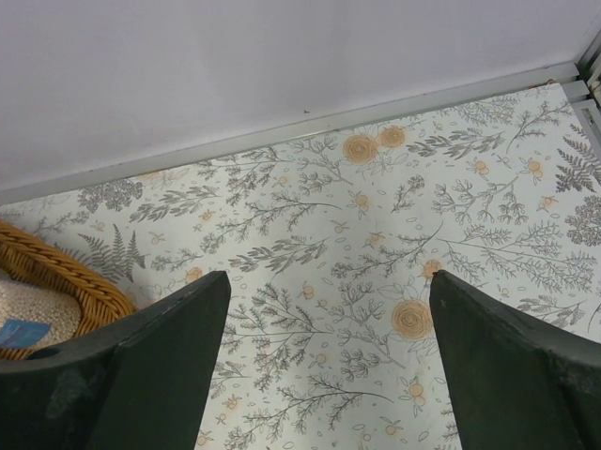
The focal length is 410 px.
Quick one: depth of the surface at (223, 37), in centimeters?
about 38 centimeters
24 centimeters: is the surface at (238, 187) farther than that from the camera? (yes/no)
yes
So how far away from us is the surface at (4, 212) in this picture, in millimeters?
about 519 millimeters
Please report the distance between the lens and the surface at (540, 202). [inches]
about 16 inches
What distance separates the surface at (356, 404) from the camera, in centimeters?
about 37 centimeters
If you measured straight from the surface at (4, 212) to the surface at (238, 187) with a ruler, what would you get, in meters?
about 0.29 meters
